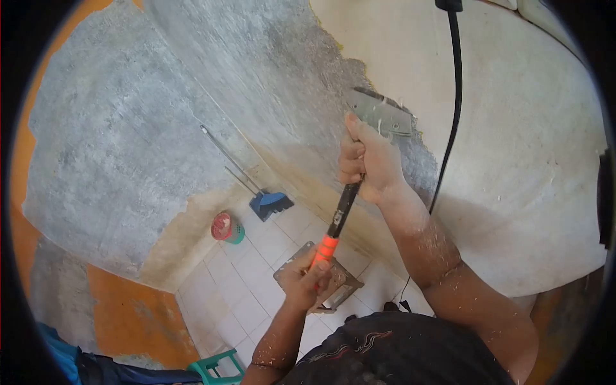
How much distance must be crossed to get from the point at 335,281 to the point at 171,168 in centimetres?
140.3

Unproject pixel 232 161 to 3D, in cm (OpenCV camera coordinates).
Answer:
(-68.8, -32.2, 159.5)

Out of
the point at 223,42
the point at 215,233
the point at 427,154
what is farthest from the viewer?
the point at 215,233

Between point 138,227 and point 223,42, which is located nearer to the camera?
point 223,42

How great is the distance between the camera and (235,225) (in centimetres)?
178.8

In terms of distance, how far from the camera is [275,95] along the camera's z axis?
0.448 metres

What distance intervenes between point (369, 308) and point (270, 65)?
145.0 cm

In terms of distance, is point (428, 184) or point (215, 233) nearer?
point (428, 184)

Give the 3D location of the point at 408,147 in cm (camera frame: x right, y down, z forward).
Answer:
(14.2, -7.6, 25.9)

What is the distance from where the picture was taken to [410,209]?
235 millimetres

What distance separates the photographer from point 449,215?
11.57 inches

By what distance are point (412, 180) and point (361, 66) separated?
209 mm

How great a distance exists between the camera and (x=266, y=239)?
1.758 meters

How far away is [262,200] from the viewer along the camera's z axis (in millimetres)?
1839

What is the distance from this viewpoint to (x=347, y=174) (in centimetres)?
24.1

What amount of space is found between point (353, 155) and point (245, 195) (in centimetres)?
179.2

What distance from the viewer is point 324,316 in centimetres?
129.0

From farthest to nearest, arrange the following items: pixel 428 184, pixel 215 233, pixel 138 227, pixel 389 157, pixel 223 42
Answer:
pixel 215 233 → pixel 138 227 → pixel 223 42 → pixel 428 184 → pixel 389 157

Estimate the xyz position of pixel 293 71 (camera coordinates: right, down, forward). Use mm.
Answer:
(-33, -233, 306)

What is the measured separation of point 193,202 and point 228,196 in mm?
343

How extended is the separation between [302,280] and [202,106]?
4.656 feet

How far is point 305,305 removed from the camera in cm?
29.4

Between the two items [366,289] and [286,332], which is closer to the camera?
[286,332]
